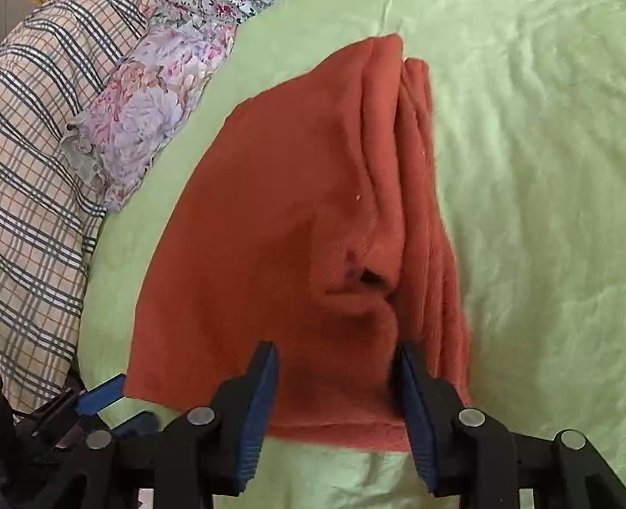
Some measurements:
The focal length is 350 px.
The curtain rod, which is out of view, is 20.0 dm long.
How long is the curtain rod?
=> The curtain rod is 20.0 dm long.
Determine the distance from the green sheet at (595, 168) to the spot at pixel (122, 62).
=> About 854 millimeters
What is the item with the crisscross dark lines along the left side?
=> A plaid fabric
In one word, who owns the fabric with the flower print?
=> Unknown
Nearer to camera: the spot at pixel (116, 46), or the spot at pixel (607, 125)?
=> The spot at pixel (607, 125)
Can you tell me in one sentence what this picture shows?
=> A folded reddish-orange cloth lies on a light green sheet between two black gripper fingers, with plaid and floral fabric at the upper left.
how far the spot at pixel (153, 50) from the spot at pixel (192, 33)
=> About 96 millimeters
